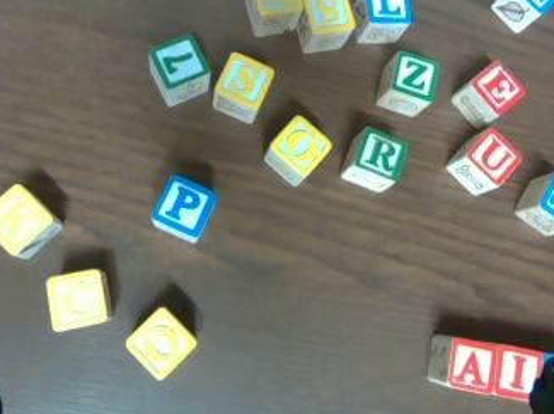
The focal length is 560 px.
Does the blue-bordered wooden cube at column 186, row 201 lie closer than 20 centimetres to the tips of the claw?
No
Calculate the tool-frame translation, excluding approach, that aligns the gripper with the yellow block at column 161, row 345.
5.6 centimetres left, 14.1 centimetres down
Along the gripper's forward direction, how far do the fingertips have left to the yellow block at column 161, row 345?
17.2 centimetres
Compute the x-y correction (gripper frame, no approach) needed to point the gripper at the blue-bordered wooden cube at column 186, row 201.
4.4 centimetres left, 7.6 centimetres down
